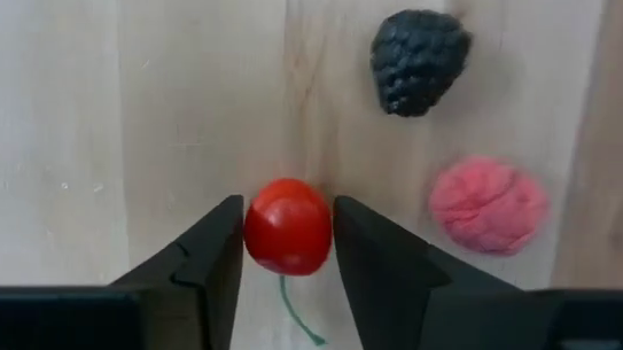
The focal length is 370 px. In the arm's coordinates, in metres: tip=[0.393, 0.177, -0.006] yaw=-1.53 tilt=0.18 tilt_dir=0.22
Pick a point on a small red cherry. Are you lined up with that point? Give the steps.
Small red cherry: pixel (288, 228)
Where the gripper would land: (296, 215)
Offset right in the picture ≈ -0.003 m
Offset up in the picture ≈ 0.001 m
Picture right, in the arm's axes = (cos(yaw), sin(yaw)) = (cos(-1.53), sin(-1.53)) = (0.041, -0.999)
Picture up, in the arm's axes = (-sin(yaw), cos(yaw)) = (0.999, 0.041)
Move = offset right × picture right + offset up × picture up = -0.003 × (0.041, -0.999) + 0.001 × (0.999, 0.041) = (0.001, 0.003) m
Goal = tip + move = (0.393, 0.177) + (0.001, 0.003) = (0.394, 0.180) m
Distance to move = √(0.001² + 0.003²) = 0.003 m
Lined up (within 0.02 m)? 0.003 < 0.02, so yes
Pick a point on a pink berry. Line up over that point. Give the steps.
Pink berry: pixel (488, 204)
Where the gripper would land: (296, 215)
Offset right in the picture ≈ 0.047 m
Offset up in the picture ≈ 0.008 m
Picture right, in the arm's axes = (cos(yaw), sin(yaw)) = (cos(-1.53), sin(-1.53)) = (0.041, -0.999)
Picture up, in the arm's axes = (-sin(yaw), cos(yaw)) = (0.999, 0.041)
Move = offset right × picture right + offset up × picture up = 0.047 × (0.041, -0.999) + 0.008 × (0.999, 0.041) = (0.010, -0.047) m
Goal = tip + move = (0.393, 0.177) + (0.010, -0.047) = (0.403, 0.130) m
Distance to move = √(0.010² + (-0.047)²) = 0.048 m
Lined up to begin with (within 0.02 m)? 0.048 ≥ 0.02, so no
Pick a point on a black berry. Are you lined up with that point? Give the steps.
Black berry: pixel (419, 60)
Where the gripper would land: (296, 215)
Offset right in the picture ≈ 0.029 m
Offset up in the picture ≈ 0.044 m
Picture right, in the arm's axes = (cos(yaw), sin(yaw)) = (cos(-1.53), sin(-1.53)) = (0.041, -0.999)
Picture up, in the arm's axes = (-sin(yaw), cos(yaw)) = (0.999, 0.041)
Move = offset right × picture right + offset up × picture up = 0.029 × (0.041, -0.999) + 0.044 × (0.999, 0.041) = (0.045, -0.027) m
Goal = tip + move = (0.393, 0.177) + (0.045, -0.027) = (0.438, 0.150) m
Distance to move = √(0.045² + (-0.027)²) = 0.052 m
Lined up (within 0.02 m)? 0.052 ≥ 0.02, so no
